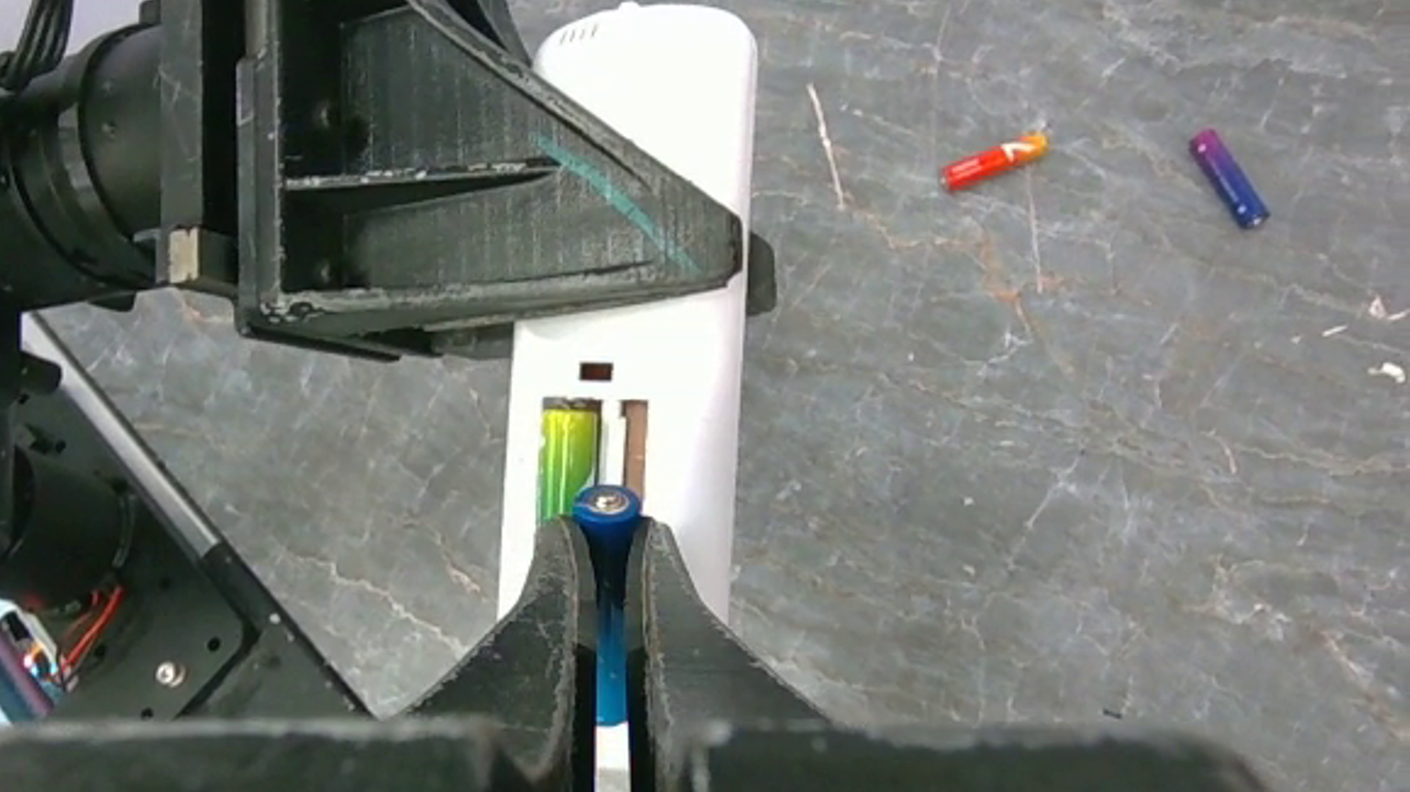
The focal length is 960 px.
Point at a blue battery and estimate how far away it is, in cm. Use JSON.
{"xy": [607, 512], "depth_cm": 14.0}
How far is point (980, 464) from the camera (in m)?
0.362
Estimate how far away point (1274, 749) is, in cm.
30.9
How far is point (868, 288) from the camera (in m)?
0.397
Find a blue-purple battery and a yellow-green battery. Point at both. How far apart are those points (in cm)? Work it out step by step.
Blue-purple battery: at (1206, 147), depth ≈ 37.5 cm
Yellow-green battery: at (568, 452), depth ≈ 17.0 cm
Difference in the image plane ≈ 26.8 cm
Depth difference = 37.5 - 17.0 = 20.5 cm
Straight-line distance = sqrt(difference in the image plane^2 + depth difference^2) = sqrt(26.8^2 + 20.5^2) = 33.7 cm
